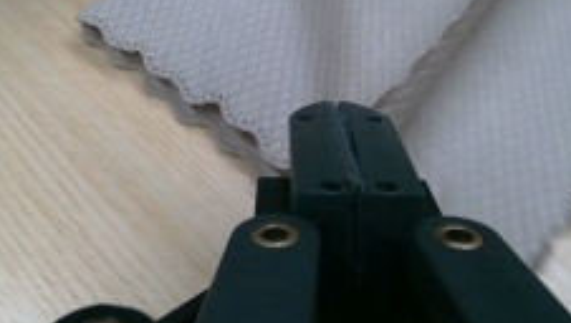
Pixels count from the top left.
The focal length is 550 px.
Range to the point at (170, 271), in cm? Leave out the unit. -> 12.0
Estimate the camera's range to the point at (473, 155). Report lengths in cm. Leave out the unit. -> 12.6
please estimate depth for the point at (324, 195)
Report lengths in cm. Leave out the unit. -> 7.9
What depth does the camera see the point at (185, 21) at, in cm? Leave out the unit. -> 14.8
